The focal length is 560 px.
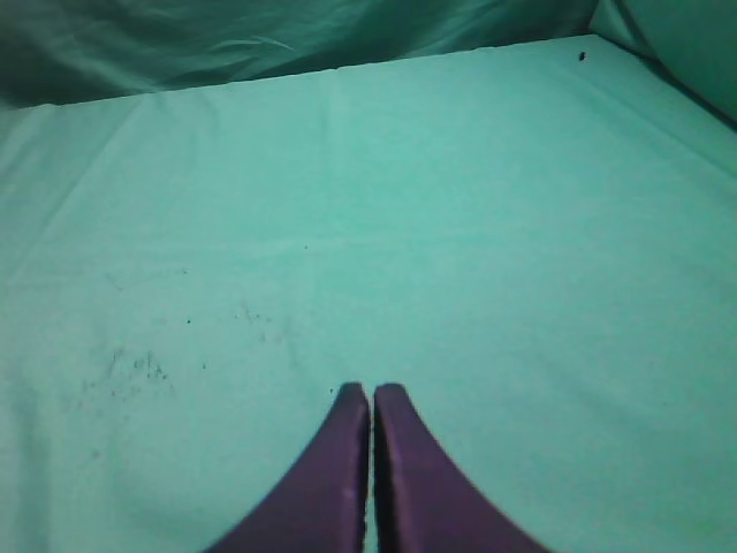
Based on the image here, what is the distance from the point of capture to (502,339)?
0.31 metres

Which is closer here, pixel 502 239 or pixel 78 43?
pixel 502 239

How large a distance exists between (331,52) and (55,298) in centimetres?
42.4

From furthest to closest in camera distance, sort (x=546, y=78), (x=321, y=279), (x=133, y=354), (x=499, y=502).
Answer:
(x=546, y=78) → (x=321, y=279) → (x=133, y=354) → (x=499, y=502)

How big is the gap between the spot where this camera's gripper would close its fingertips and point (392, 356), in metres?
0.19

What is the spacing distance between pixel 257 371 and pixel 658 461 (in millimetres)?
200

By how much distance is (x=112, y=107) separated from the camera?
0.67 metres

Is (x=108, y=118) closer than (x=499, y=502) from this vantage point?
No

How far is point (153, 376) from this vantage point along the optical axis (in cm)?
32.2

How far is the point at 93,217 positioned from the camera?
1.554 ft

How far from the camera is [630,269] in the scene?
0.34 m

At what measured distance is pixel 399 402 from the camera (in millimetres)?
101

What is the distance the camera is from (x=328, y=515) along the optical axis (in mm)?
69

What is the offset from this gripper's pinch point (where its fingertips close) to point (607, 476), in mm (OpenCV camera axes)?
(101, 68, 121)

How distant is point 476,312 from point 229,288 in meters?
0.16

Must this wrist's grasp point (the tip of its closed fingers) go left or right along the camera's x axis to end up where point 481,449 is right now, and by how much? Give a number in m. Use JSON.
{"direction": "right", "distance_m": 0.052}

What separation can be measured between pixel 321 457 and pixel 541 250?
0.30m

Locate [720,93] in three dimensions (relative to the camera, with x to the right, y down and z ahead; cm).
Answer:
(26.9, -12.5, 43.9)

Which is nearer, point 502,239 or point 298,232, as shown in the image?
point 502,239

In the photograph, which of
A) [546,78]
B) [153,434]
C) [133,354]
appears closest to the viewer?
[153,434]

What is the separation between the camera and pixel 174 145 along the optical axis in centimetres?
56.3

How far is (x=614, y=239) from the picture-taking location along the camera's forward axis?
35.8 cm

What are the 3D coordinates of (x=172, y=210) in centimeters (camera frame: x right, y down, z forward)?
(-16.3, -3.7, 46.5)

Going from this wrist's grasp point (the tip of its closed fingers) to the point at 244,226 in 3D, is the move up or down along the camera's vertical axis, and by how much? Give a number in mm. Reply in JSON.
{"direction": "up", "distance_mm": 48}

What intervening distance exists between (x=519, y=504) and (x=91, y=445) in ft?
0.69

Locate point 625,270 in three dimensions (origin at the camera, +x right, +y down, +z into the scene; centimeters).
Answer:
(15.1, 0.8, 33.6)

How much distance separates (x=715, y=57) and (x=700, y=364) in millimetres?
281
